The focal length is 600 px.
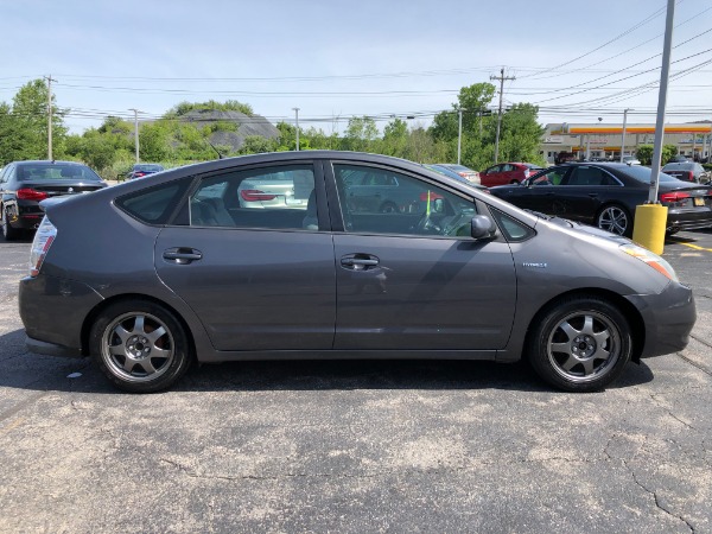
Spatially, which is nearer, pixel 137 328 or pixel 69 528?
pixel 69 528

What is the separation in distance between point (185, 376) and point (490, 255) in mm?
2313

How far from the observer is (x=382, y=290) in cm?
379

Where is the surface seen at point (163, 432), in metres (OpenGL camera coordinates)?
(-1.11, -0.95, -3.43)

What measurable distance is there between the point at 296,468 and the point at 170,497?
2.03 ft

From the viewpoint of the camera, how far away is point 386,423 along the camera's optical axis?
3.54 m

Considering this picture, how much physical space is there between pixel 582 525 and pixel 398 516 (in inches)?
31.1

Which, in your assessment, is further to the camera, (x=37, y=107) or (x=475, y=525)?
(x=37, y=107)

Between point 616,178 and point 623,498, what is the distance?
9.13 metres

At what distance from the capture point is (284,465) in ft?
10.0

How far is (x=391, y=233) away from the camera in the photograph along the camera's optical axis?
152 inches

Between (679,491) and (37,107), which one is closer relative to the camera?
(679,491)

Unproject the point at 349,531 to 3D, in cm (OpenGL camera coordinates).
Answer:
(-3, -112, -252)

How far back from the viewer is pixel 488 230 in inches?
149

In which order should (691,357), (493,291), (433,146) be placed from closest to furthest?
(493,291) → (691,357) → (433,146)

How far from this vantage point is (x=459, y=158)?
2660 inches

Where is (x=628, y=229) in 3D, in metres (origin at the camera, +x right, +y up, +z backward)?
(4.82, 0.66, -10.55)

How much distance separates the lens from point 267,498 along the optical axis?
2.76 meters

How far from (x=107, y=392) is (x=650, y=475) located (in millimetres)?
3323

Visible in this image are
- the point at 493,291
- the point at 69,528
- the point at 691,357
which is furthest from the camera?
the point at 691,357

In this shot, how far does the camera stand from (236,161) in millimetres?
4012

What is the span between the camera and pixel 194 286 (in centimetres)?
378

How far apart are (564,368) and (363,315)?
4.56 feet
